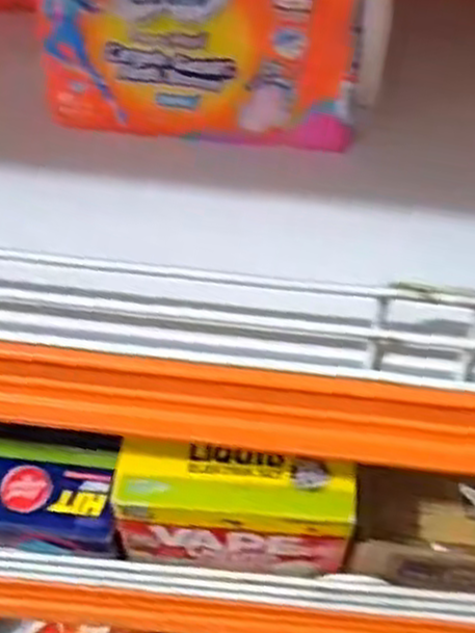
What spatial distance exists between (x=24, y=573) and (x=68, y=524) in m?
0.059

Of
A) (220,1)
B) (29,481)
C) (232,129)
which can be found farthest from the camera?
(29,481)

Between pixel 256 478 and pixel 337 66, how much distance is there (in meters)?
0.183

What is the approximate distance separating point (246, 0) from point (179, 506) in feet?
0.711

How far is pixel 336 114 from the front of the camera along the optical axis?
0.348 m

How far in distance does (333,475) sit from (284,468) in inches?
0.89

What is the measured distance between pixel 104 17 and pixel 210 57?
4.5cm

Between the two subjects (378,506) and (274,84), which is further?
(378,506)

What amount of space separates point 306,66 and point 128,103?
8.0 centimetres

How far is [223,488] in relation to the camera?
0.366 m

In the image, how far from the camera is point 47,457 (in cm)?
42.1

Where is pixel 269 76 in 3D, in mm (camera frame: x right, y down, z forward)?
(13, -100, 335)

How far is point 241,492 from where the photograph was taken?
1.203 feet

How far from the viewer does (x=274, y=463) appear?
37.7 centimetres

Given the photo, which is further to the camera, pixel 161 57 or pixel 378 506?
pixel 378 506

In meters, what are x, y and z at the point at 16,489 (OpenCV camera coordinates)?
(-0.111, 0.086, 0.413)

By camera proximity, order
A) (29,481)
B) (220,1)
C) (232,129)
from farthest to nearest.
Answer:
(29,481)
(232,129)
(220,1)

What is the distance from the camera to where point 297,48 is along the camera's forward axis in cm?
32.6

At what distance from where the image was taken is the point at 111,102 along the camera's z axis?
35.4 cm

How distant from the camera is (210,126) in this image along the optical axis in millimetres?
354

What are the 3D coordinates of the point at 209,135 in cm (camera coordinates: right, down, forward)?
(-1.2, -8.0, 35.8)

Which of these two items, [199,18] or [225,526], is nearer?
[199,18]

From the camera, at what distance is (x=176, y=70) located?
0.336m
